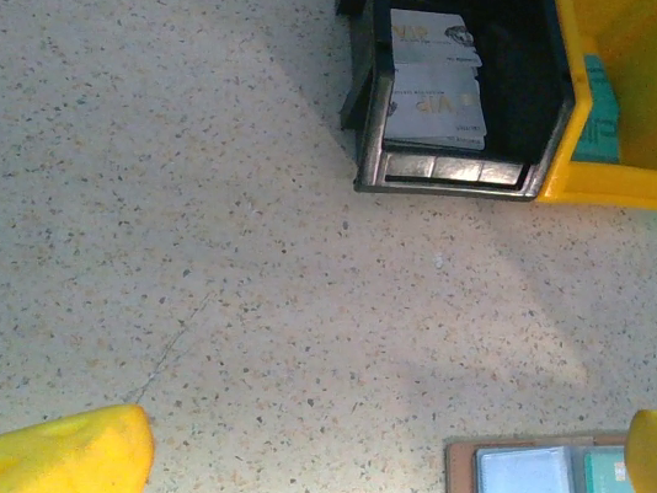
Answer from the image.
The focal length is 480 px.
In the gripper's frame of reference, is the black plastic bin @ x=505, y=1 up or down from the jaws' axis, and how much?
Options: down by 82 millimeters | up by 82 millimeters

up by 82 millimeters

The black plastic bin: left or right of the hand?
Options: left | right

right

how much further forward from fingertips to the black plastic bin
Options: 699 millimeters | 206 millimeters | 309 millimeters | 465 millimeters

309 millimeters

